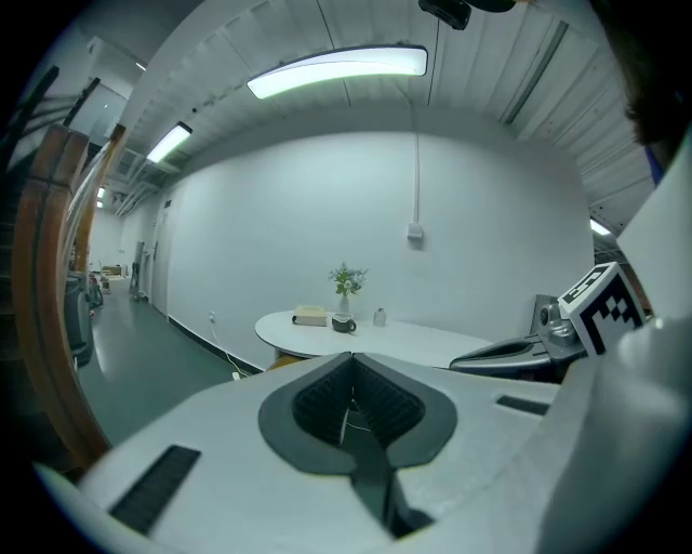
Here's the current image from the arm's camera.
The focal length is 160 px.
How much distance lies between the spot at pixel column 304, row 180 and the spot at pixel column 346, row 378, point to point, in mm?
1417 millimeters
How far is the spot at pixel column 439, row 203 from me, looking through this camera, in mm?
968 millimeters
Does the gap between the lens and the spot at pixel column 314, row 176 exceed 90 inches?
no
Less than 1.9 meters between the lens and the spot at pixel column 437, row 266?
yes
